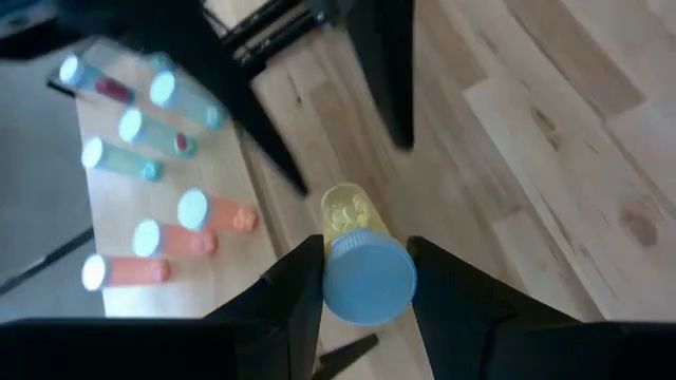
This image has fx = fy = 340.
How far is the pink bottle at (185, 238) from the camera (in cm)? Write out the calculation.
True size ≈ 6.3 cm
Opposite edges: (133, 238), (217, 238)
Size in the image = 217 - 133 = 84 px
Depth = focal length · true size / size in the image = 340 · 6.3 / 84 = 25.5 cm
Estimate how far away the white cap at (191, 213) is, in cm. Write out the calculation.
True size ≈ 2.7 cm
Opposite edges: (187, 228), (200, 189)
Size in the image = √((200 - 187)² + (228 - 189)²) = 41 px
Depth = focal length · true size / size in the image = 340 · 2.7 / 41 = 22.4 cm
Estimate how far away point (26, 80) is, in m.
2.493
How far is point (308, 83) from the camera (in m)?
0.466
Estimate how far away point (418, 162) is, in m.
0.387
